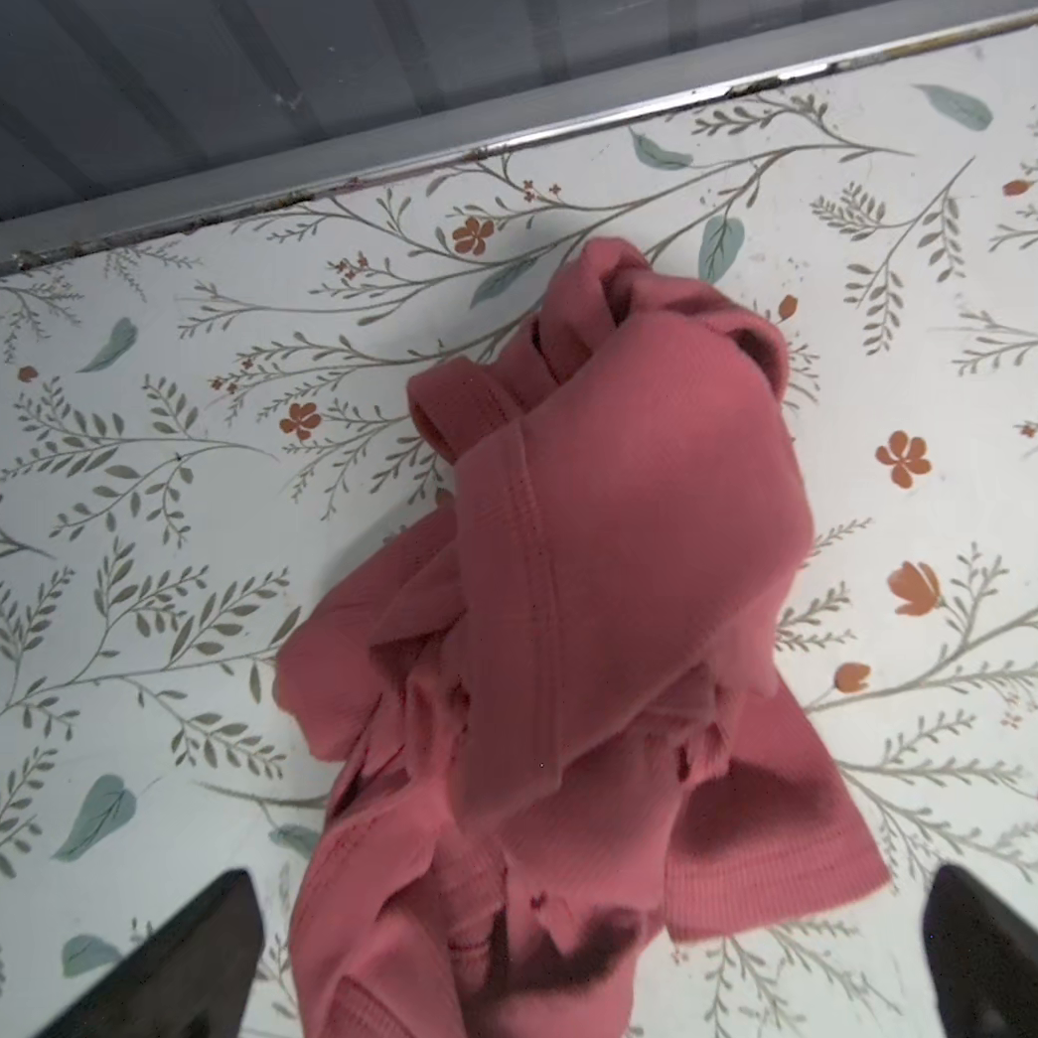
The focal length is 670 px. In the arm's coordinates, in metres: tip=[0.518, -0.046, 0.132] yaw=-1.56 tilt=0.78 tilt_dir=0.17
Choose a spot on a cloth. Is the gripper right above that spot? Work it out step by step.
Cloth: pixel (592, 787)
Going straight down, the gripper lands at: (623, 850)
Gap right in the image ≈ -0.005 m
Gap up in the image ≈ 0.012 m
Image right, in the arm's axes = (cos(yaw), sin(yaw)) = (cos(-1.56), sin(-1.56)) = (0.011, -1.000)
Image up, in the arm's axes = (-sin(yaw), cos(yaw)) = (1.000, 0.011)
Move = gap right * image right + gap up * image up = -0.005 * (0.011, -1.000) + 0.012 * (1.000, 0.011) = (0.012, 0.005) m
Goal = tip + move = (0.518, -0.046) + (0.012, 0.005) = (0.530, -0.041) m
Length of the move = sqrt(0.012^2 + 0.005^2) = 0.013 m
Lined up (within 0.02 m)? 0.013 < 0.02, so yes
